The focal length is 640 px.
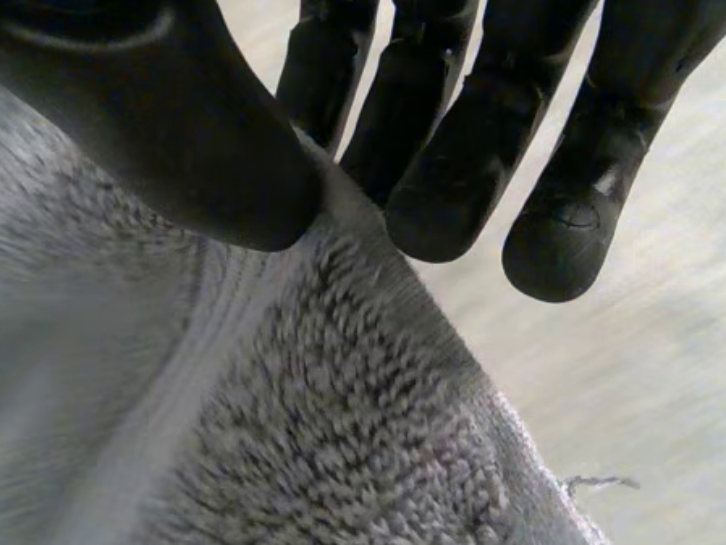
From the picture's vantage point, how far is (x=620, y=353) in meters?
0.52

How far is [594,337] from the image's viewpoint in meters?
0.52

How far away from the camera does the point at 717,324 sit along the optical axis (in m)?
0.51

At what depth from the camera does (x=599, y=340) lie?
20.56 inches

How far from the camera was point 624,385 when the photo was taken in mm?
511

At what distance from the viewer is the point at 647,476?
0.49m

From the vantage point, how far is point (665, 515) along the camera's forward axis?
48.4cm
